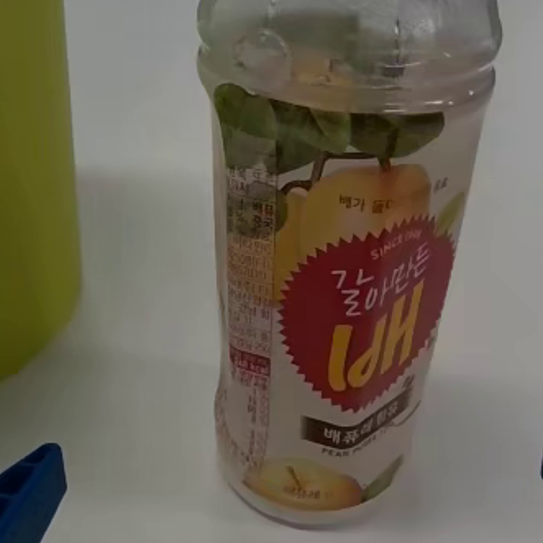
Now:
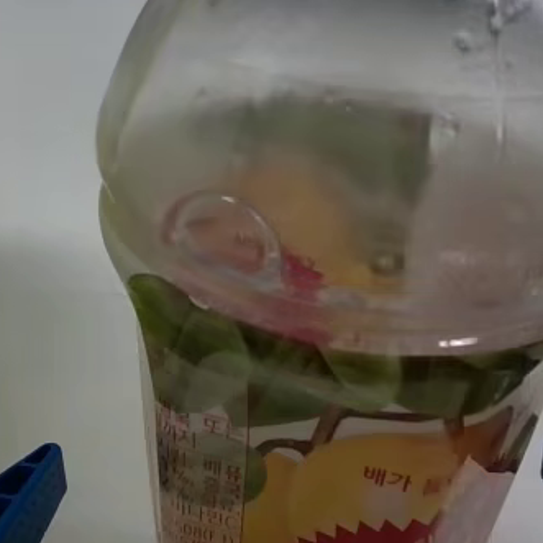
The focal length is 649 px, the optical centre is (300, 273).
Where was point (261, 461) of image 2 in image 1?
[284, 199]
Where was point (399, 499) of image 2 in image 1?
[359, 217]
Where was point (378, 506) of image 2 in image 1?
[348, 224]
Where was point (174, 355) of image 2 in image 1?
[237, 130]
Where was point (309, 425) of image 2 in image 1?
[308, 168]
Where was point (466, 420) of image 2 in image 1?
[391, 161]
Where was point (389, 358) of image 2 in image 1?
[344, 113]
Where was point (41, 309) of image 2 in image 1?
[127, 217]
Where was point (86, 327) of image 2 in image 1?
[163, 230]
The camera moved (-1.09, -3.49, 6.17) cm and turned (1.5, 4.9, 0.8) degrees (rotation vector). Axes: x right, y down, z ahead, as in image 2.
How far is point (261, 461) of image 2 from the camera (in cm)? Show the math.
In image 1: (284, 199)
Lens distortion: small
Corrected for the turn = (284, 199) rotated by (-1.5, -4.9, -0.8) degrees = (227, 216)
Shift in y = 216 - 461 = -245 px
Pixels from centre = 216 - 273 = -57 px
Depth = (focal length * move down - pixels from centre * move ahead) / shift = (649 * (-3.49) - (-57) * 6.17) / (-245) = (-2265.01 - (-351.69)) / (-245) = -1913.32 / (-245) = 7.8 cm
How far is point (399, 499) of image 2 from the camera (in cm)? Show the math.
In image 1: (359, 217)
Lens distortion: small
Corrected for the turn = (359, 217) rotated by (-1.5, -4.9, -0.8) degrees = (303, 234)
Shift in y = 234 - 499 = -265 px
Pixels from centre = 234 - 273 = -39 px
Depth = (focal length * move down - pixels from centre * move ahead) / shift = (649 * (-3.49) - (-39) * 6.17) / (-265) = (-2265.01 - (-240.63)) / (-265) = -2024.38 / (-265) = 7.6 cm
